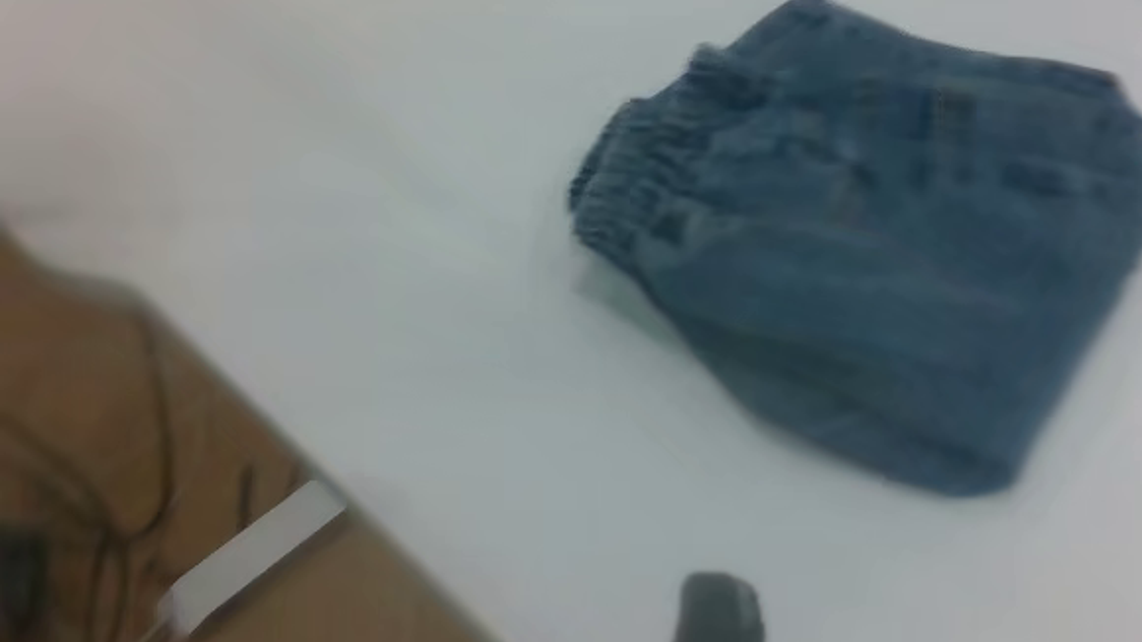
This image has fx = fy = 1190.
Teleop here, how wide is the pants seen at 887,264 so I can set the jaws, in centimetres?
roughly 25.4 centimetres

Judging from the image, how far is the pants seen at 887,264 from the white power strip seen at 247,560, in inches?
roughly 13.0 inches

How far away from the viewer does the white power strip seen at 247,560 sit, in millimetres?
roughly 526 millimetres

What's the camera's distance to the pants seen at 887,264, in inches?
roughly 23.4 inches

